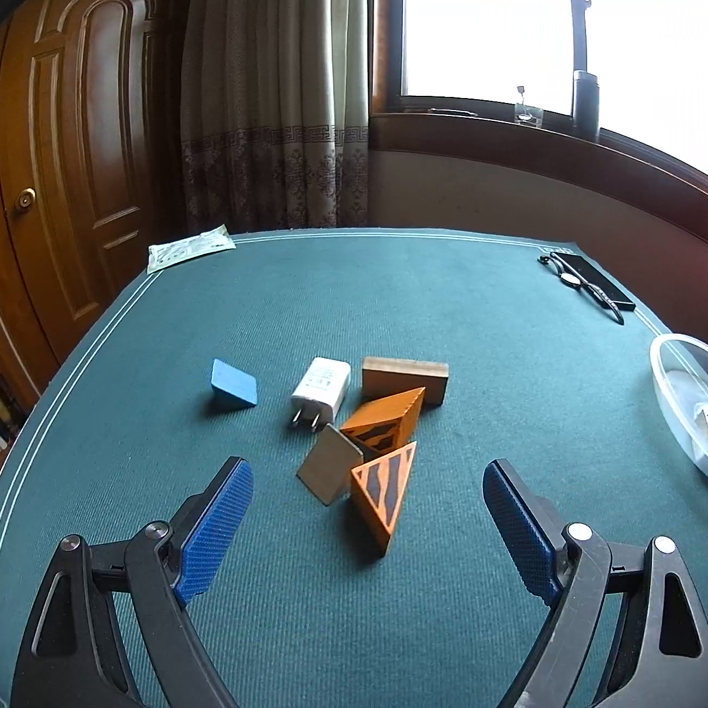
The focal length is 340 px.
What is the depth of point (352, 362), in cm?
27.2
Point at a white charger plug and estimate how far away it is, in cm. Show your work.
Position in the image: (321, 386)
Endpoints: (297, 385), (343, 400)
Span in the image = sqrt((343 - 297)^2 + (400 - 385)^2) = 48 px
Actual span ≈ 3.2 cm
Depth = focal length * actual span / span in the image = 340 * 3.2 / 48 = 22.7 cm
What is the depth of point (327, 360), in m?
0.240
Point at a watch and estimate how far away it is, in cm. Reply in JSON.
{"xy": [589, 286], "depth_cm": 38.2}
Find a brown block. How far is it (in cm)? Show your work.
Position in the image: (402, 377)
Endpoints: (362, 378), (446, 386)
Span in the image = sqrt((446 - 362)^2 + (386 - 378)^2) = 84 px
Actual span ≈ 5.9 cm
Depth = focal length * actual span / span in the image = 340 * 5.9 / 84 = 23.9 cm
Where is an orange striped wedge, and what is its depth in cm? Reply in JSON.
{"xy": [384, 492], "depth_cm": 15.4}
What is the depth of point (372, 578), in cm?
14.6
